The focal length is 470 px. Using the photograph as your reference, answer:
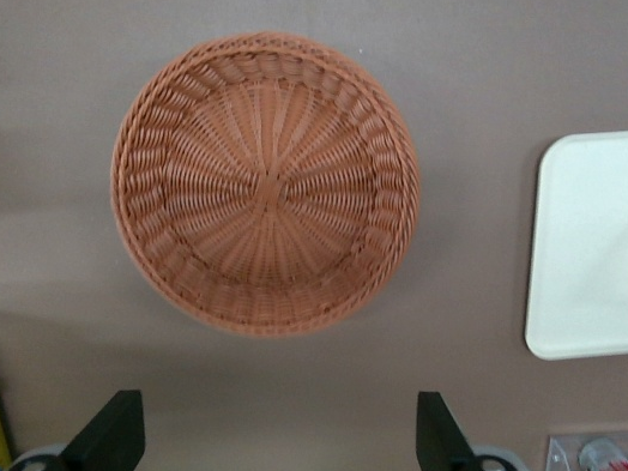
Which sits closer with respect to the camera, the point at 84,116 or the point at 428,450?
the point at 428,450

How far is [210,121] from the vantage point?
0.468 m

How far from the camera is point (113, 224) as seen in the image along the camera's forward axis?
19.96 inches

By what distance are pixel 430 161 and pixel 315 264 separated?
16.6 cm

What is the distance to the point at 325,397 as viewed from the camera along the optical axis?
1.894ft

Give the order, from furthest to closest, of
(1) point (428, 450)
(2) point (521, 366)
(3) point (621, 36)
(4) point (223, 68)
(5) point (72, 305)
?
(2) point (521, 366)
(5) point (72, 305)
(3) point (621, 36)
(4) point (223, 68)
(1) point (428, 450)

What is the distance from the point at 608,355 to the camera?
0.568 meters

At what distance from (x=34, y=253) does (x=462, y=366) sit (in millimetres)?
516

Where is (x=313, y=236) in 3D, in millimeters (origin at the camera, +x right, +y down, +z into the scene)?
(-1, 2, 503)

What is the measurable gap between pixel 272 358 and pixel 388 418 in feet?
0.566

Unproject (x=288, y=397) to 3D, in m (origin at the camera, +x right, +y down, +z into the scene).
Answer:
(-0.032, 0.203, 0.576)

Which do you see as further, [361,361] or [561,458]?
[561,458]

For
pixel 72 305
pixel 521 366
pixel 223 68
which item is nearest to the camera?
pixel 223 68

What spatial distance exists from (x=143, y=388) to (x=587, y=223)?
55.7 centimetres

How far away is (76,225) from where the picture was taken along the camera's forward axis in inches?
19.92

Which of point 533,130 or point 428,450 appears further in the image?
point 533,130

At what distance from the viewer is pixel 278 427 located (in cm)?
58.9

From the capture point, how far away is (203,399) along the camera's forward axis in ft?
1.883

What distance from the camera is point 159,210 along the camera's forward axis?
1.589 feet

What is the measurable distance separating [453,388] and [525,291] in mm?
151

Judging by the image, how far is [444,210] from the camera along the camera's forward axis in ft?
1.676

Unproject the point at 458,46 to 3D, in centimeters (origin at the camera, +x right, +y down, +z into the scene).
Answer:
(14.3, -18.7, 46.3)

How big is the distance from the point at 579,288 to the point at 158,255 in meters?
0.476
